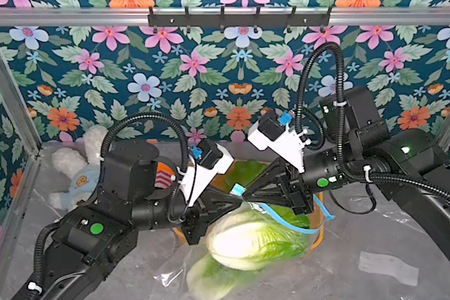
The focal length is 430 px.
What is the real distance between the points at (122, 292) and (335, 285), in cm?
47.3
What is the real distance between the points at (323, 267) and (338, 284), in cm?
5.3
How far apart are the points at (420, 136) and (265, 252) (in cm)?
31.7
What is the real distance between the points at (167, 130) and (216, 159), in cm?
67.7
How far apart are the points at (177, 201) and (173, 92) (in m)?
0.604
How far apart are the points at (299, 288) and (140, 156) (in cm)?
56.8
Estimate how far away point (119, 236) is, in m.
0.518
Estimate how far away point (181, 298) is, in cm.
93.7
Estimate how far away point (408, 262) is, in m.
0.985
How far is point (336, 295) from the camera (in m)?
0.940
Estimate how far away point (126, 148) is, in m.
0.545
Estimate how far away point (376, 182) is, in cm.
51.5
